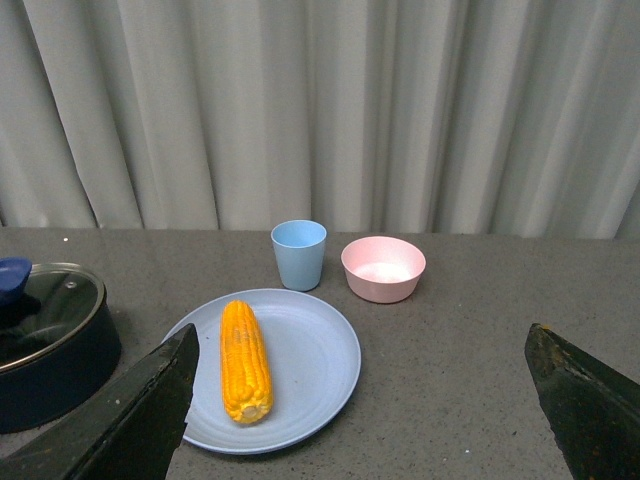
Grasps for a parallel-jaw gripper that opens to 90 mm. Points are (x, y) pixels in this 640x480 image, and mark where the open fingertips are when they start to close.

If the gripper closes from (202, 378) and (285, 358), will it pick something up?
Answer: Yes

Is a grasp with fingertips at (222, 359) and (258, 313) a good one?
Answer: No

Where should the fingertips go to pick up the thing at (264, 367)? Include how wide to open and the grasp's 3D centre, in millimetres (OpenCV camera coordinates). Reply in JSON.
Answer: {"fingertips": [[212, 363], [275, 355]], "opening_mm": 69, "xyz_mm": [-84, 126, 438]}

